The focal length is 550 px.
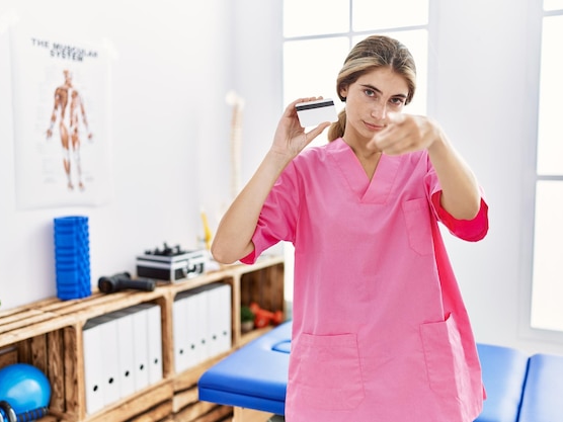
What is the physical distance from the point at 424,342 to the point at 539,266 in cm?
185

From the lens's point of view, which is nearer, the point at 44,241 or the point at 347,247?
the point at 347,247

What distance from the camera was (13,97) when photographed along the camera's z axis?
210cm

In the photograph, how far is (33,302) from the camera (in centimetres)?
223

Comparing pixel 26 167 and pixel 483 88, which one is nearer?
pixel 26 167

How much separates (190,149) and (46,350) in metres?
1.37

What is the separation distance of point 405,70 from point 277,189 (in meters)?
0.35

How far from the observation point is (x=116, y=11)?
256 cm

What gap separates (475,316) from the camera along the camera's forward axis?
277 centimetres

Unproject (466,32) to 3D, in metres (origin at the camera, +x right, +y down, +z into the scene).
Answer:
(0.91, -0.88, 2.71)

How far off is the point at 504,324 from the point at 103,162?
2.07m

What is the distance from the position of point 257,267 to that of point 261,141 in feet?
2.61

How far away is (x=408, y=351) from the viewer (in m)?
1.09

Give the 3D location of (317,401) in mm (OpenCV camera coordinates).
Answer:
(72, 382, 1108)

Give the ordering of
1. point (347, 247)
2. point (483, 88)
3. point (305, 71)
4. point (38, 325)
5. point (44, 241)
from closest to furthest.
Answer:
point (347, 247), point (38, 325), point (44, 241), point (483, 88), point (305, 71)

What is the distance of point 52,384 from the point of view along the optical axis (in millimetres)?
2070

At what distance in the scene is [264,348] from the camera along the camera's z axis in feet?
7.48

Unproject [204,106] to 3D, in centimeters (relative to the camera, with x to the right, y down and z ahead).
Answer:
(-44, -59, 316)

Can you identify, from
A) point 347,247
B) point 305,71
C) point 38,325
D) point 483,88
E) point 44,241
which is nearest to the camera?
point 347,247

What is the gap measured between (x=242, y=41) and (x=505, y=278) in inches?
79.4

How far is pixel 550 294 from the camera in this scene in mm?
2651

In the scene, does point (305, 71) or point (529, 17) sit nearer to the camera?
point (529, 17)

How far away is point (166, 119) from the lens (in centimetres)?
288
